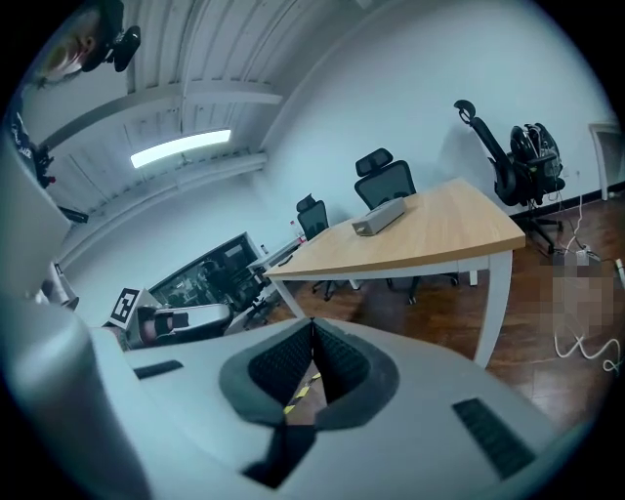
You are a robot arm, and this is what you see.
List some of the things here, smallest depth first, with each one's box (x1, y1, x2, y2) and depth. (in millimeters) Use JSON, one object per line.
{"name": "gray rectangular box", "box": [352, 198, 406, 236], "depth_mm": 559}
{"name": "black office chair", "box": [354, 148, 459, 305], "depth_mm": 1199}
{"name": "black office chair", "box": [296, 194, 334, 302], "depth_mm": 1988}

